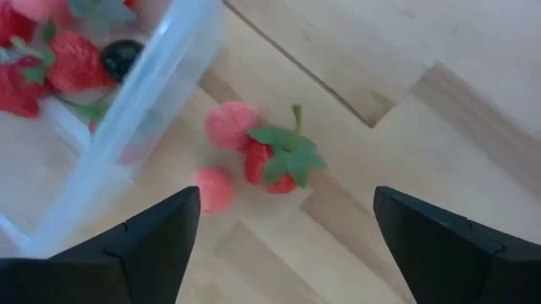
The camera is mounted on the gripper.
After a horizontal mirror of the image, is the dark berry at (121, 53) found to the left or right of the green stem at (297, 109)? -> Right
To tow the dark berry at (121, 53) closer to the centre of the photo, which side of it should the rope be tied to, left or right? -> Right
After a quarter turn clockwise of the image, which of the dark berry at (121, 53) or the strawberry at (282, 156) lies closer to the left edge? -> The strawberry
